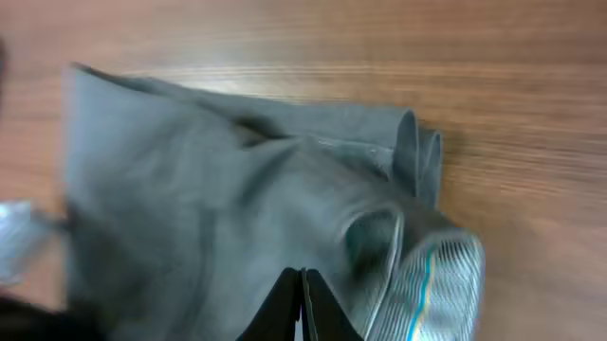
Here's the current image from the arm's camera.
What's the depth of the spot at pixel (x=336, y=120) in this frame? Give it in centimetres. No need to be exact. Its depth is about 18 cm.
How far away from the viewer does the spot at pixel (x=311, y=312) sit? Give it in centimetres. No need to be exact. It's 6 cm away.
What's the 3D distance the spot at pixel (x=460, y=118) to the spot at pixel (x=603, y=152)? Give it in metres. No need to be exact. Around 0.06 m.
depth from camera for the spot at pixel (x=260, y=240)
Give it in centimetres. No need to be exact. I'd estimate 20 cm.
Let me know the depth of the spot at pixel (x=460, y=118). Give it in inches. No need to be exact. The spot at pixel (x=460, y=118) sits about 6 in away.
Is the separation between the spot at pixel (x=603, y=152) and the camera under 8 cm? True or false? false
